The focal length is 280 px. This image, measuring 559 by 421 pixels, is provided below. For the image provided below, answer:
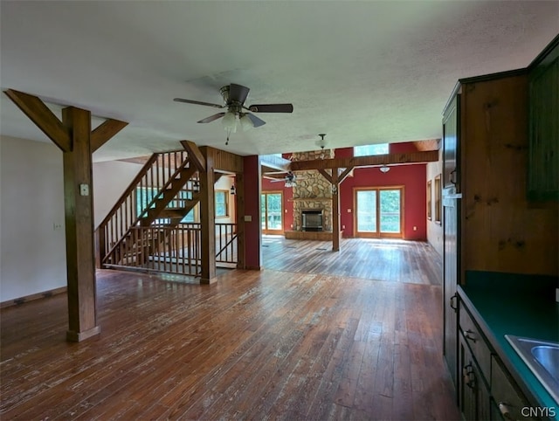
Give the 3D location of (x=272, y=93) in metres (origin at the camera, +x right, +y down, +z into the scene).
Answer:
(-0.07, -1.13, 2.70)

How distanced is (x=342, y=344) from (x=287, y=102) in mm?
2559

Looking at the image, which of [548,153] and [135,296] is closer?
[548,153]

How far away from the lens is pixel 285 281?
5.16 m

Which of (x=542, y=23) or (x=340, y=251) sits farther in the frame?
(x=340, y=251)

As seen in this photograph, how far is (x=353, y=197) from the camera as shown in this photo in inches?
458

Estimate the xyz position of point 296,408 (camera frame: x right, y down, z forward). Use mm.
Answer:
(118, 1367, 1939)

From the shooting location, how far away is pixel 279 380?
2246 mm

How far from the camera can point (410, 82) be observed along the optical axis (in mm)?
2523

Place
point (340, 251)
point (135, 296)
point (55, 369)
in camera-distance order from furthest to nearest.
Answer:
point (340, 251) > point (135, 296) > point (55, 369)

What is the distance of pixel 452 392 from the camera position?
2059mm

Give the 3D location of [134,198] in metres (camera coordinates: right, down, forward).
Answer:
(-3.87, -0.31, 7.46)

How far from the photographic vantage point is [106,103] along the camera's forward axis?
2.91 metres

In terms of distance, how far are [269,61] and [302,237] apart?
9468mm

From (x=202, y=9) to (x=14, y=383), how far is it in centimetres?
310

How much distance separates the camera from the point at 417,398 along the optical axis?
6.61ft

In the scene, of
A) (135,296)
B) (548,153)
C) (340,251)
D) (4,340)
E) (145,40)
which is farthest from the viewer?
(340,251)

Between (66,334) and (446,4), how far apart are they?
4.36m

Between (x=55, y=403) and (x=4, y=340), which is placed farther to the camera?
(x=4, y=340)

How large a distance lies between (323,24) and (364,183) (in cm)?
1029

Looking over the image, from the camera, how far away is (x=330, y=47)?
1.93 m

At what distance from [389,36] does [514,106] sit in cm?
89

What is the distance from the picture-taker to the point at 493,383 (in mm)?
1204
